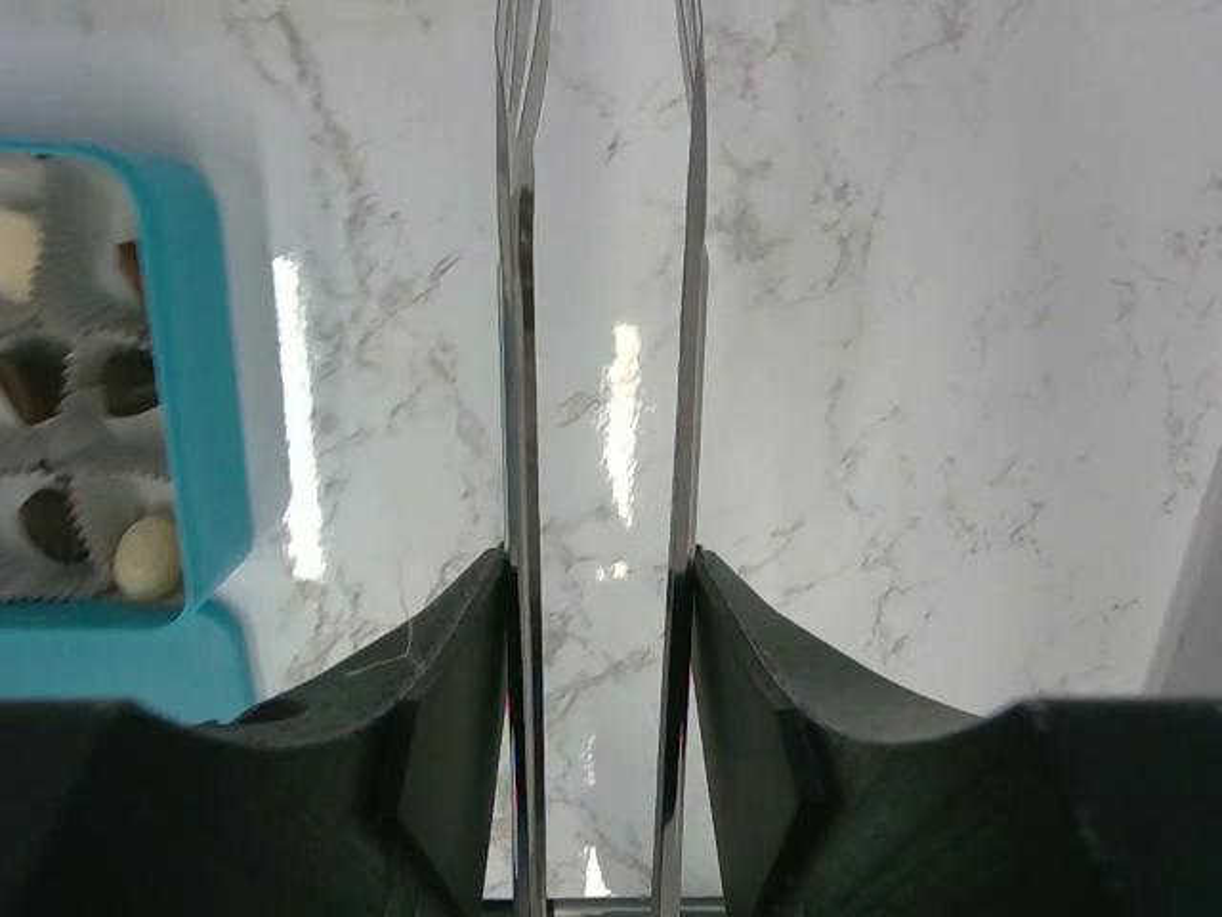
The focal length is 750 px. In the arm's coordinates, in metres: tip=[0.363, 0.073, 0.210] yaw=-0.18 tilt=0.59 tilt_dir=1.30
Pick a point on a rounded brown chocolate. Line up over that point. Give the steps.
Rounded brown chocolate: at (44, 514)
Spot straight below the gripper: (575, 388)
Error right in the picture ≈ -0.235 m
Error up in the picture ≈ -0.050 m
Picture right, in the arm's axes = (cos(yaw), sin(yaw)) = (cos(-0.18), sin(-0.18)) = (0.984, -0.179)
Picture up, in the arm's axes = (-sin(yaw), cos(yaw)) = (0.179, 0.984)
Move = error right × picture right + error up × picture up = -0.235 × (0.984, -0.179) + (-0.050) × (0.179, 0.984) = (-0.240, -0.007) m
Target = tip + move = (0.363, 0.073) + (-0.240, -0.007) = (0.123, 0.066) m
Length of the move = √((-0.240)² + (-0.007)²) = 0.240 m
Lined up before moving (within 0.02 m)? 0.240 ≥ 0.02, so no
